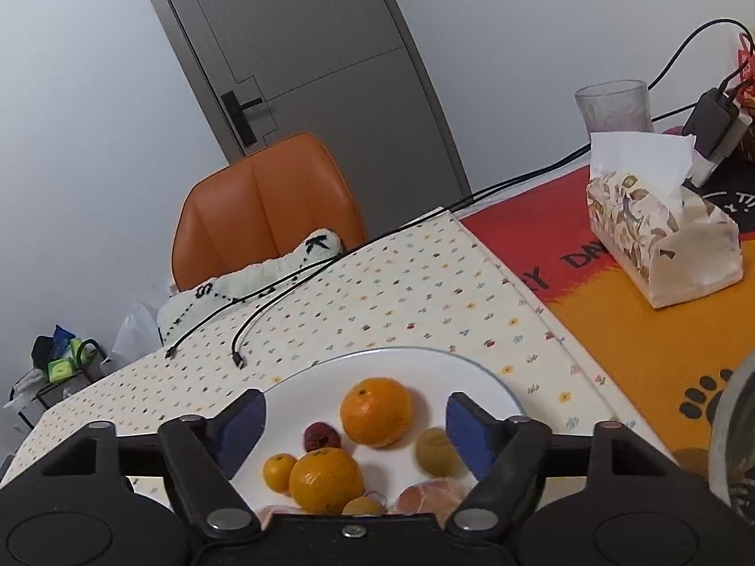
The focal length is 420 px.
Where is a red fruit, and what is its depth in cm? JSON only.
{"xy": [322, 437], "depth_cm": 23.7}
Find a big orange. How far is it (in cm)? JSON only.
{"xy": [375, 411], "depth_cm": 22.5}
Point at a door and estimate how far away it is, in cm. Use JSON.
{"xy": [296, 27], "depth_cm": 138.1}
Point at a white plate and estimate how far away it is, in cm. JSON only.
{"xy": [477, 377], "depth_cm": 21.3}
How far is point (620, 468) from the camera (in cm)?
7.3
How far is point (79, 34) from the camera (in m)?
1.207
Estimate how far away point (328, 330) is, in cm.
39.4
